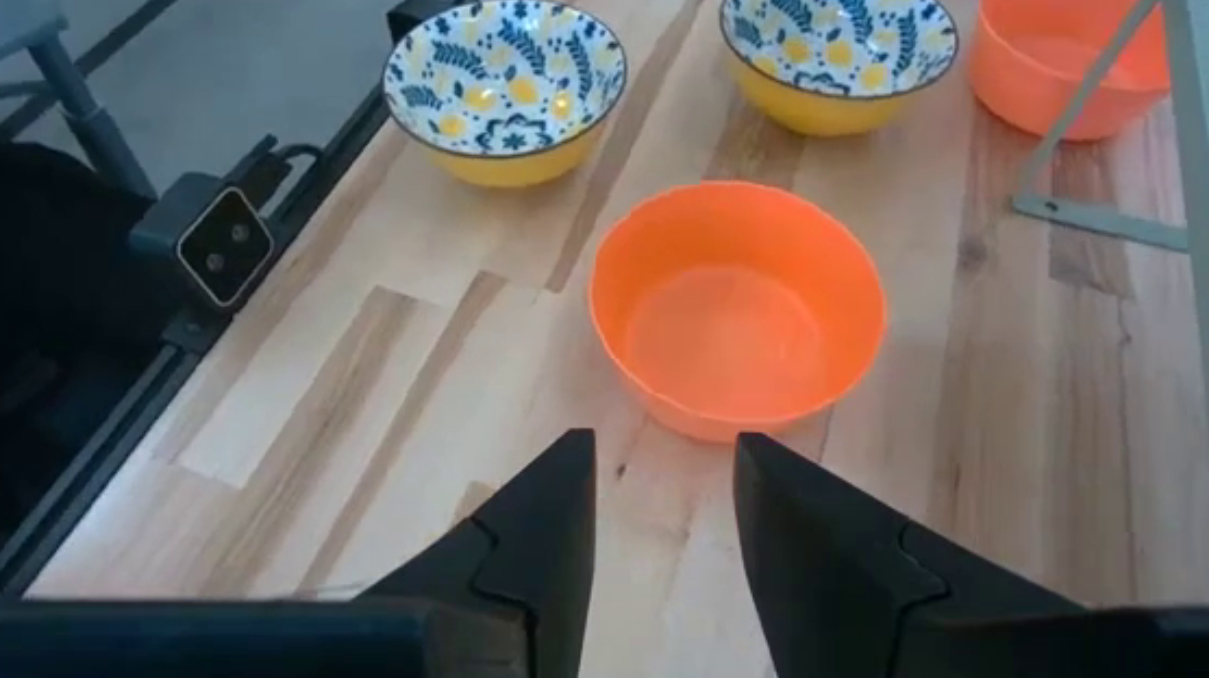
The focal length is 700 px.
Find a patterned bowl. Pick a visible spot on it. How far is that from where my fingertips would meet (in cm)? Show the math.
Where the fingertips would meet: pixel (666, 456), depth: about 10.9 cm
Patterned bowl: pixel (840, 35), depth: about 41.2 cm
Ahead = object depth - fingertip depth = 41.2 - 10.9 = 30.3 cm
Right of the fingertips: about 13.2 cm
Down from the fingertips: about -19.7 cm
Straight-line distance = sqrt(ahead^2 + right^2 + down^2) = sqrt(30.3^2 + 13.2^2 + (-19.7)^2) = 38.5 cm
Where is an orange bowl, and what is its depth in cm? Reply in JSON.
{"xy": [1057, 3], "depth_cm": 41.9}
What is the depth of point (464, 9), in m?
0.374
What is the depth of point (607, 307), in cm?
29.9
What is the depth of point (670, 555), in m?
0.271
